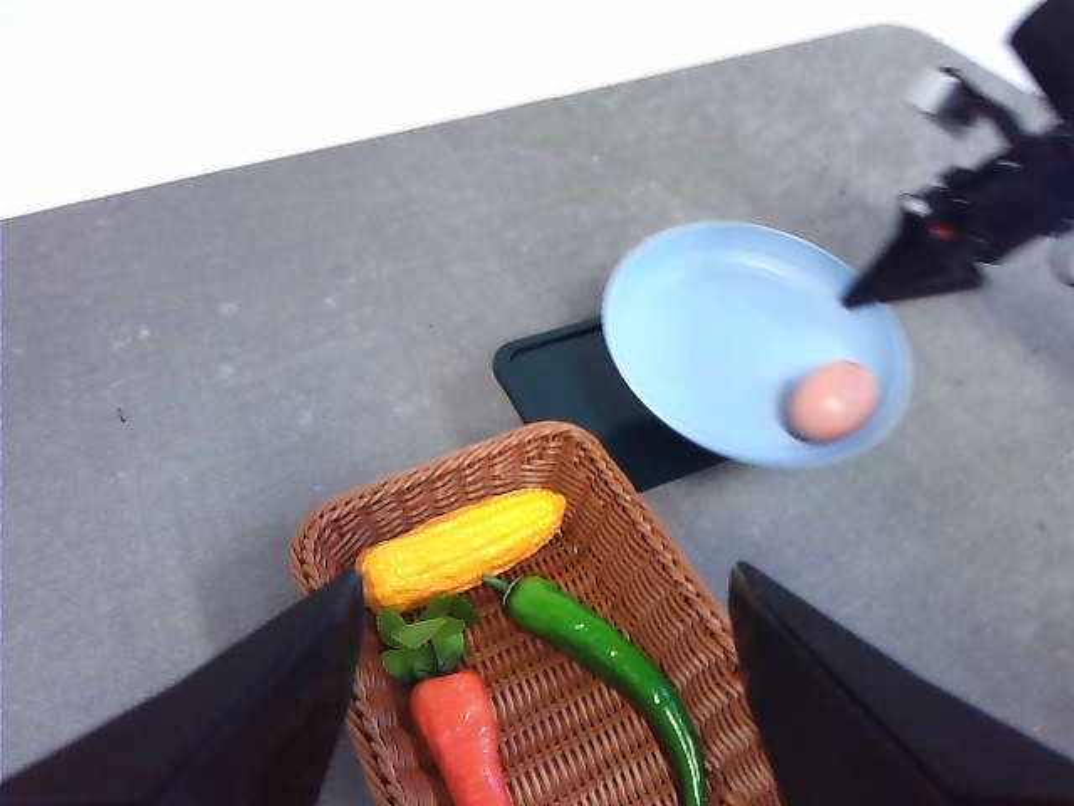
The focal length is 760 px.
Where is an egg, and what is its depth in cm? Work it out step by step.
Location: (833, 402)
Edge pixels: (789, 430), (872, 374)
Span in the image = sqrt((872 - 789)^2 + (430 - 374)^2) = 100 px
Physical span: about 6.4 cm
Distance = focal length * physical span / span in the image = 760 * 6.4 / 100 = 48.6 cm
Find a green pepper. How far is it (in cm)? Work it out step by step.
Location: (542, 608)
Edge pixels: (526, 578), (704, 772)
Span in the image = sqrt((704 - 526)^2 + (772 - 578)^2) = 263 px
Physical span: about 13.7 cm
Distance = focal length * physical span / span in the image = 760 * 13.7 / 263 = 39.6 cm
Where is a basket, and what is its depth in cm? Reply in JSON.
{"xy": [576, 743], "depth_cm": 41.8}
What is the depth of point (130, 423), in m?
0.557
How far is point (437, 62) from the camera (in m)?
0.799
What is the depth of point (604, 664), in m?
0.419
